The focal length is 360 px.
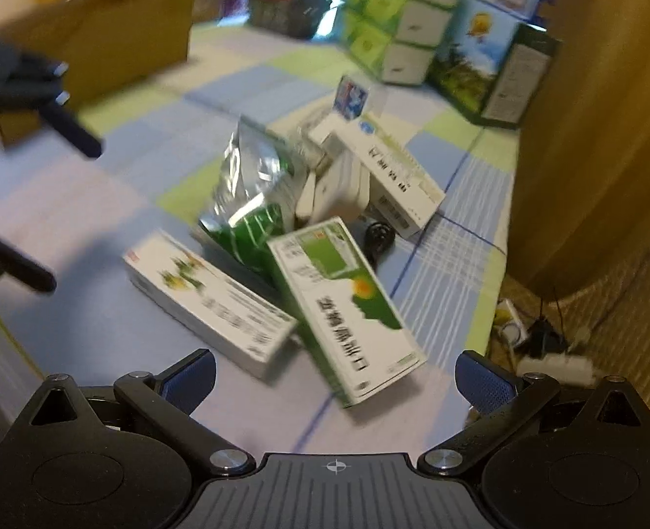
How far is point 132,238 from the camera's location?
0.897ft

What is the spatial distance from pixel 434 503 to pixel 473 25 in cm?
66.8

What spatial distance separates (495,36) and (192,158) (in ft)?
1.618

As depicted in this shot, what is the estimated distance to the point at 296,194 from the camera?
1.064ft

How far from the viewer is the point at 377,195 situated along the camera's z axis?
0.333m

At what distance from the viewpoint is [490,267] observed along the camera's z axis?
13.54 inches

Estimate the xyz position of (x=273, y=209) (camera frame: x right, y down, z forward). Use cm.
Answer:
(-3.9, -4.1, 27.1)

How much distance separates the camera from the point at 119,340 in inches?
8.53

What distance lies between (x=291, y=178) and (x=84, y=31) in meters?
0.348

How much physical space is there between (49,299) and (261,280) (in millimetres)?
170

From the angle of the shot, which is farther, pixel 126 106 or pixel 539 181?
pixel 539 181

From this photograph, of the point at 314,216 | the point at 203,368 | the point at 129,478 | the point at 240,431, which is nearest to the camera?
the point at 129,478

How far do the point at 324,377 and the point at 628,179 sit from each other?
0.821m

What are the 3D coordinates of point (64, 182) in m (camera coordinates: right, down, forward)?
(-0.264, -0.082, 0.295)

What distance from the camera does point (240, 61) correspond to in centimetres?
54.7

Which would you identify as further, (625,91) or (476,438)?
(625,91)

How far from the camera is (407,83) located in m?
0.598

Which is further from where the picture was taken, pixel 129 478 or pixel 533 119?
pixel 533 119

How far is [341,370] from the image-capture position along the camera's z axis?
0.206 metres

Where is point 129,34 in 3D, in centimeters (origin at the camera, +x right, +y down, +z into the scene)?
(-27.5, -31.9, 38.2)

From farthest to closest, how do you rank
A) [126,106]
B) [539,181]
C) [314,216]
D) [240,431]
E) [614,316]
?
[539,181] → [614,316] → [126,106] → [314,216] → [240,431]

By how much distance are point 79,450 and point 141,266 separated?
0.198 metres

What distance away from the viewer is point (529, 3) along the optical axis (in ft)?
1.369
